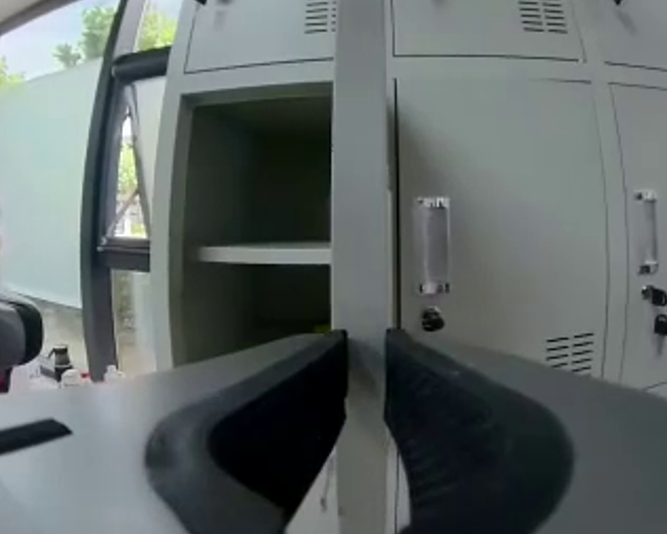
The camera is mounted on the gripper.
Prompt: How far from the camera would you say point (x=480, y=229) is, in centimetres? Reply in plain English.
Response: 32.9 cm or so.

Prompt: Find the distance between point (x=125, y=330) and the camera. In centimetres, please. Reply in plain English.
Response: It's about 141.7 cm away.

Prompt: depth from camera for point (x=292, y=328)
In centimetres, please. Reply in plain English.
Response: The camera is 76.5 cm from point (x=292, y=328).

Prompt: What distance is point (x=560, y=119) from the camera at, in centimetres? Reply in plain English.
Response: The camera is 29.3 cm from point (x=560, y=119).

Prompt: nearer the camera? point (x=292, y=32) or point (x=294, y=233)
Reply in plain English.
Response: Point (x=292, y=32), it seems.

Prompt: What's the camera's distance to point (x=511, y=32), in centimetres? Reply in plain English.
Response: 28.6 cm or so.

